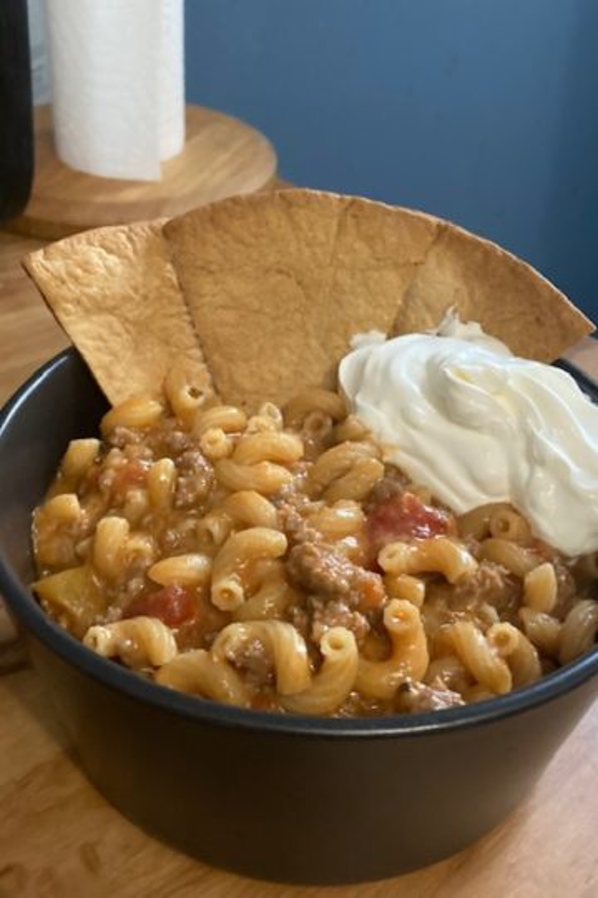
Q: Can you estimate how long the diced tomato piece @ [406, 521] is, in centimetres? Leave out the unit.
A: 2.0
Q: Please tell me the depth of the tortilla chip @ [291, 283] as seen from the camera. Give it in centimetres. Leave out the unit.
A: 49.4
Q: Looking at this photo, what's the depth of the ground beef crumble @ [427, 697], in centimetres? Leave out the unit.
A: 39.9
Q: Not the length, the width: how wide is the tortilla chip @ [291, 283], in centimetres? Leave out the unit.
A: 6.8
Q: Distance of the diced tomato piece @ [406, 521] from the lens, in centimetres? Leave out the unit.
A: 43.9
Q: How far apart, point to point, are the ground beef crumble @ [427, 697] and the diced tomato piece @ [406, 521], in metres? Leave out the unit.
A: 0.054
